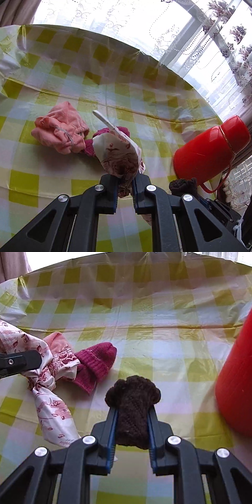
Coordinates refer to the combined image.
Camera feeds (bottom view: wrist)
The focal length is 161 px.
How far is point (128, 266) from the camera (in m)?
0.404
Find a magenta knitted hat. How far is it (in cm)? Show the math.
Location: (96, 363)
Edges: (75, 384), (108, 342)
Size in pixels = sqrt((108 - 75)^2 + (384 - 342)^2) = 53 px
Physical size: about 8.1 cm
Distance = focal length * physical size / size in pixels = 161 * 8.1 / 53 = 24.6 cm
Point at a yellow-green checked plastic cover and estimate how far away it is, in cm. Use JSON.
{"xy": [156, 331], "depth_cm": 34.3}
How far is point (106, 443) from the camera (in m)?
0.076
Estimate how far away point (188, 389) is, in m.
0.233
